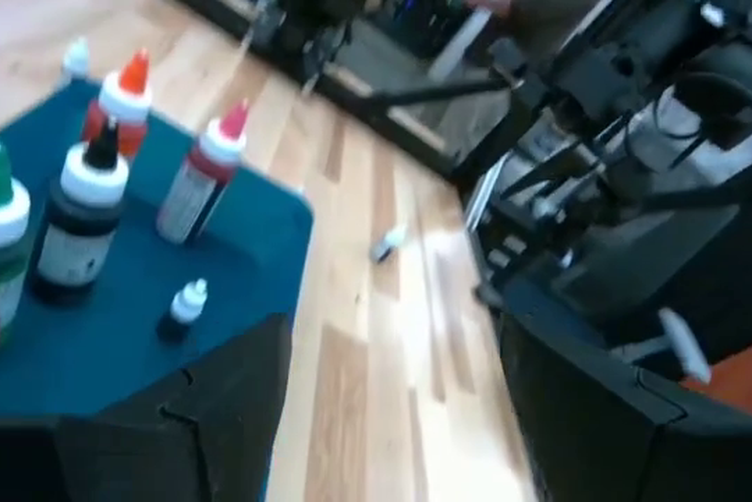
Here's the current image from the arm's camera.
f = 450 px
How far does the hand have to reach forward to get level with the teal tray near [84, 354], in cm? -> roughly 12 cm
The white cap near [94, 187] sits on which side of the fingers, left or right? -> left
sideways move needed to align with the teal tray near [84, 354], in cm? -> left 16 cm
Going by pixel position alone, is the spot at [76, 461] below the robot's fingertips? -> yes
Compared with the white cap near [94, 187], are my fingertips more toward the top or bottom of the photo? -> bottom
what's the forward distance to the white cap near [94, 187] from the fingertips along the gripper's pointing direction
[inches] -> roughly 4 in
